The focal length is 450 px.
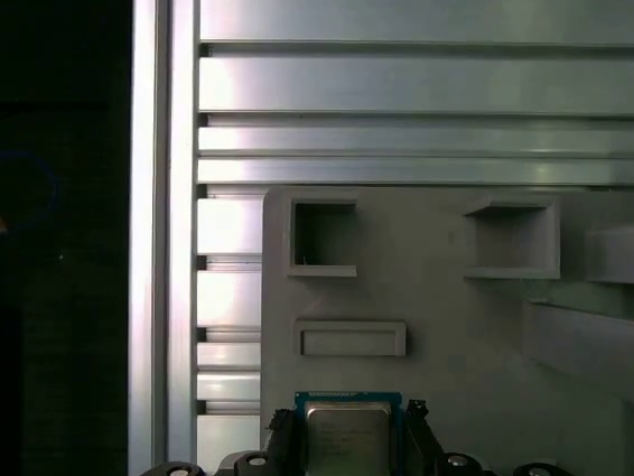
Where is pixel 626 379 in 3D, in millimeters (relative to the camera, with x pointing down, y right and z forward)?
(53, 115, 161)

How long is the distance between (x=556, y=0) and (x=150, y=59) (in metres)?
0.232

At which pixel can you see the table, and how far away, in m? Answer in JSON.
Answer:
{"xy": [413, 80], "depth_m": 0.252}

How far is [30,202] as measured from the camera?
1.109 metres

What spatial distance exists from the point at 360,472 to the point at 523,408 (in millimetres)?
131

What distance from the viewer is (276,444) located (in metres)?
0.128

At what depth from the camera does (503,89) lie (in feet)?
0.823

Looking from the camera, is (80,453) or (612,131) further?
(80,453)

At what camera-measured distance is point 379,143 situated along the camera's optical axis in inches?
9.89

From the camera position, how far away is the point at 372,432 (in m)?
0.149

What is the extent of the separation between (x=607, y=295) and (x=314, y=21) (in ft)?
0.730

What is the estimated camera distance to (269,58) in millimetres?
253

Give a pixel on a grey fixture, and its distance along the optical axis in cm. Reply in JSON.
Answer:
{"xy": [446, 348], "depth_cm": 23.7}

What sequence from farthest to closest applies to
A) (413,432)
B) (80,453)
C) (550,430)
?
1. (80,453)
2. (550,430)
3. (413,432)

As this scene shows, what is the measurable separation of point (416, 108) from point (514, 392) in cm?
16.6

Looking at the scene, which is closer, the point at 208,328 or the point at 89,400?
the point at 208,328

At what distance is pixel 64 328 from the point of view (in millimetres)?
1087

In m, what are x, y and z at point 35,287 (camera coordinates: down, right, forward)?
(0.123, -0.700, 1.095)

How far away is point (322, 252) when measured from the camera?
240mm

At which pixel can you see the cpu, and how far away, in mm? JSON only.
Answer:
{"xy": [345, 458], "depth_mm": 149}
